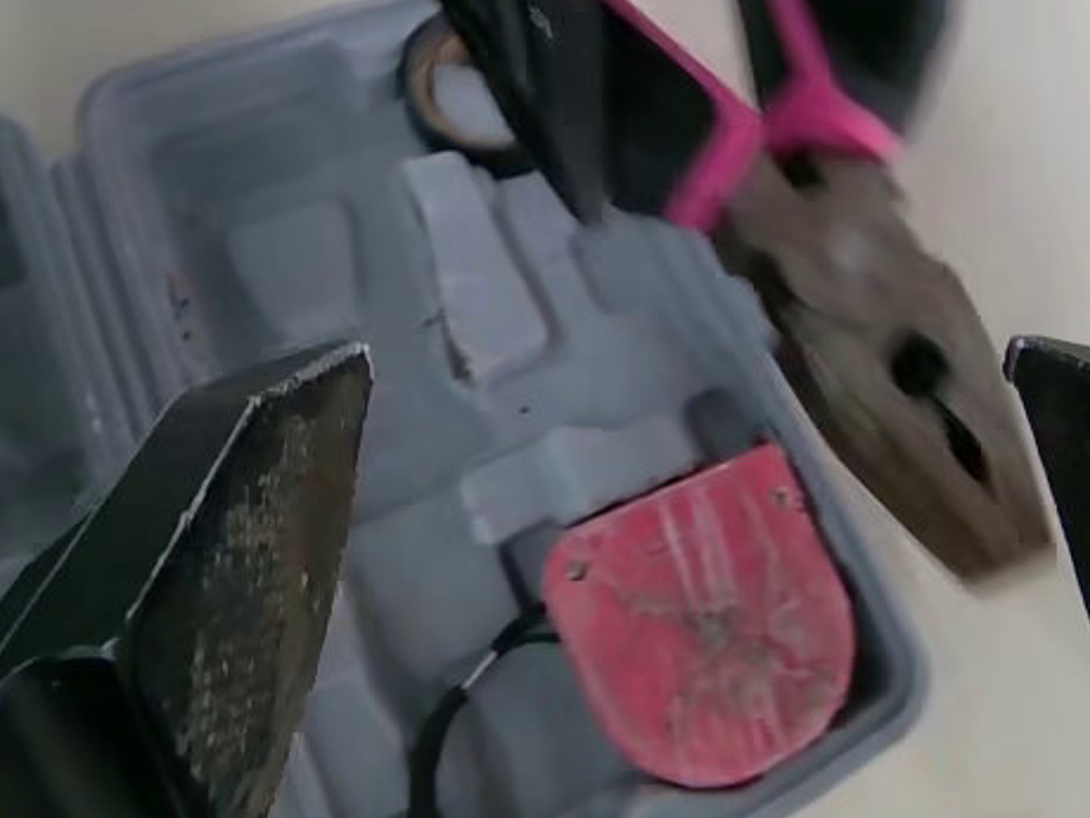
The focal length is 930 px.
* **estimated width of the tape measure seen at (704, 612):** 5.8 centimeters
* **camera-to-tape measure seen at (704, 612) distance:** 18.5 centimeters
